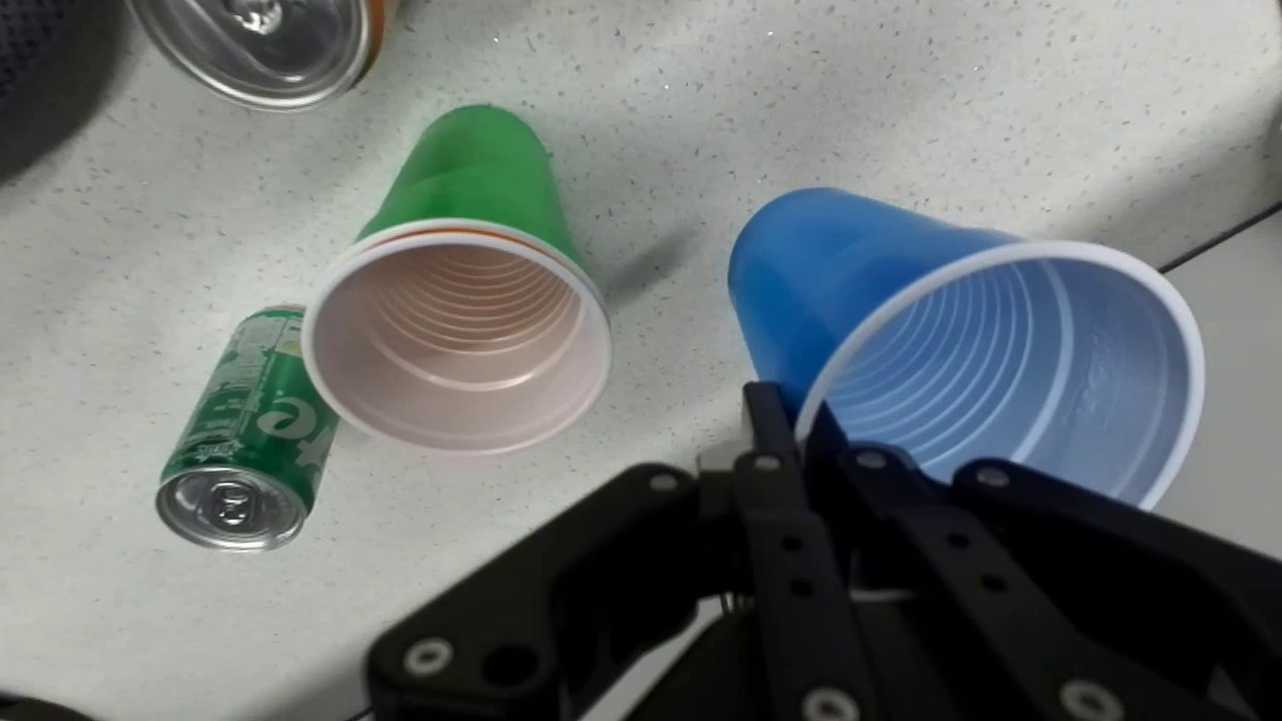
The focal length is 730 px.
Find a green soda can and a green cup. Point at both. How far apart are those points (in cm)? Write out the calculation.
Green soda can: at (261, 401), depth ≈ 30.3 cm
Green cup: at (481, 170), depth ≈ 23.2 cm
Offset across the image ≈ 13.1 cm
Depth offset = 30.3 − 23.2 = 7.1 cm
Total distance = √(offset across the image² + depth offset²) = √(13.1² + 7.1²) = 14.9 cm
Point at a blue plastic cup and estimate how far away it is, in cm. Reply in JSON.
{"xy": [851, 270], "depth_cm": 15.5}
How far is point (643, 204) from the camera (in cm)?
34.2
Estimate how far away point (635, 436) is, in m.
0.451
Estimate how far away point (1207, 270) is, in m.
0.388
